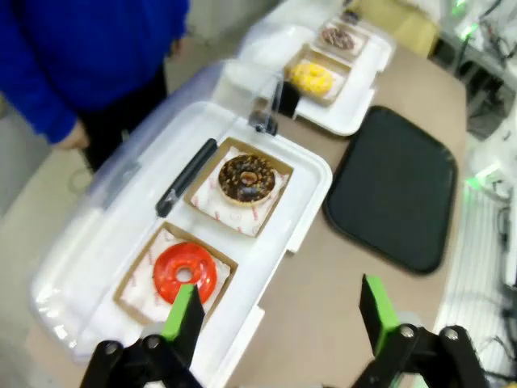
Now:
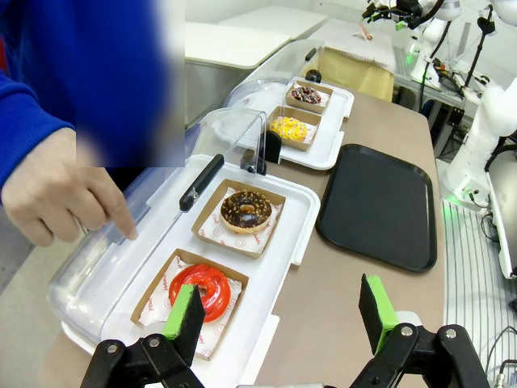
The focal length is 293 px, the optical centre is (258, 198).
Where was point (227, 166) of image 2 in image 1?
[233, 120]
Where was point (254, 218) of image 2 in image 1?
[253, 192]
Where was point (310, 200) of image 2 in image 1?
[321, 173]
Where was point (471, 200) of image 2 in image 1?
[492, 189]
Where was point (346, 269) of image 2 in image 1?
[346, 260]
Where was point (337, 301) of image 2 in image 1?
[329, 296]
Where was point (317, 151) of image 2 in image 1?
[339, 110]
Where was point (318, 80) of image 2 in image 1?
[354, 22]
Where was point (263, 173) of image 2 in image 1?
[273, 133]
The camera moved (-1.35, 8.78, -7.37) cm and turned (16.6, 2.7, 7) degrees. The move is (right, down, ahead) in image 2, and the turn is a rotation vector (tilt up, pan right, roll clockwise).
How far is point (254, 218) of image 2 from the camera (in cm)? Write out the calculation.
Match in image 1: (253, 192)
Lens distortion: small
Corrected for the turn = (253, 192) rotated by (-16.6, -2.7, -7) degrees = (243, 280)
Parallax in y = 280 - 218 = 62 px
Pixels from centre = 280 - 198 = 82 px
Depth = (focal length * move down - pixels from centre * move ahead) / parallax = (293 * 8.78 - 82 * (-7.37)) / 62 = (2572.54 - (-604.34)) / 62 = 3176.88 / 62 = 51.2 cm
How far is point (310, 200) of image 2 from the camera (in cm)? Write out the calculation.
Match in image 1: (321, 173)
Lens distortion: small
Corrected for the turn = (321, 173) rotated by (-16.6, -2.7, -7) degrees = (309, 252)
Parallax in y = 252 - 200 = 52 px
Pixels from centre = 252 - 198 = 54 px
Depth = (focal length * move down - pixels from centre * move ahead) / parallax = (293 * 8.78 - 54 * (-7.37)) / 52 = (2572.54 - (-397.98)) / 52 = 2970.52 / 52 = 57.1 cm
